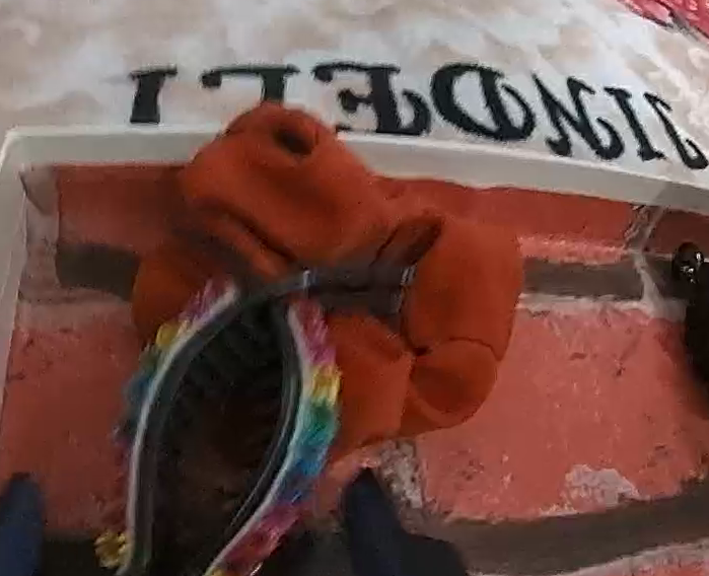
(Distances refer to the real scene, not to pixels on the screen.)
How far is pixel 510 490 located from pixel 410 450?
0.095ft

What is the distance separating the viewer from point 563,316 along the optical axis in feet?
0.623

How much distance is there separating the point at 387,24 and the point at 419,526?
0.727 feet

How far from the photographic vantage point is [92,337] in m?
0.146

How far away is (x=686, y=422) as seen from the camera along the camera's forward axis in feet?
0.588

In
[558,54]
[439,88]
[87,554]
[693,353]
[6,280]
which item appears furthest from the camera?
[558,54]

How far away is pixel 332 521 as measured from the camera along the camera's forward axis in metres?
0.134

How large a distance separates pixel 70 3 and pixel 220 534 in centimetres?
25.1

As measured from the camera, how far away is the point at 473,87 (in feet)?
0.833

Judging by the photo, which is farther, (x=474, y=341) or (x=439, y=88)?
(x=439, y=88)

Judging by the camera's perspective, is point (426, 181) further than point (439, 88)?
No

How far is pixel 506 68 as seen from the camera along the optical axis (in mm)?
273

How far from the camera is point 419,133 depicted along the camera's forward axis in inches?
8.96

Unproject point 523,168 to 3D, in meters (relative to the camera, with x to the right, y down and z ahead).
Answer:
(0.053, -0.036, 0.185)

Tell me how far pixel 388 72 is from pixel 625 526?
0.187 metres

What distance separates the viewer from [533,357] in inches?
6.96

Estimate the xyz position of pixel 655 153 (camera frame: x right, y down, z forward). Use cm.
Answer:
(14.7, -6.4, 27.1)

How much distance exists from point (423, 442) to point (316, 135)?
77 millimetres

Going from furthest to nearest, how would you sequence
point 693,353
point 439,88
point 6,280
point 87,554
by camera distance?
point 439,88 → point 693,353 → point 6,280 → point 87,554

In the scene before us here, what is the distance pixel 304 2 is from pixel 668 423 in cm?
23.1

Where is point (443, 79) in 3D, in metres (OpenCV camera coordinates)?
(0.041, -0.086, 0.253)

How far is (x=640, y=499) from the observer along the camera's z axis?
0.159 m

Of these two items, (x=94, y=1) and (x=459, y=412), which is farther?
(x=94, y=1)
